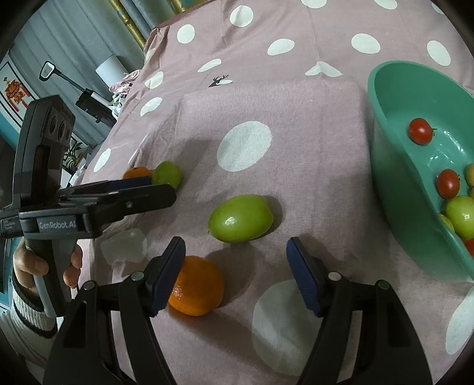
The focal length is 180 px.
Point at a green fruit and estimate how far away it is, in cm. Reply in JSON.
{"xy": [242, 218], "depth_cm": 12.7}
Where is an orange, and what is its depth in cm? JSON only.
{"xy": [137, 171], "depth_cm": 19.9}
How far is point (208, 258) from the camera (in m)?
0.155
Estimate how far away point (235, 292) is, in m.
0.129
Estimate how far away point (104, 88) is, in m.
1.015
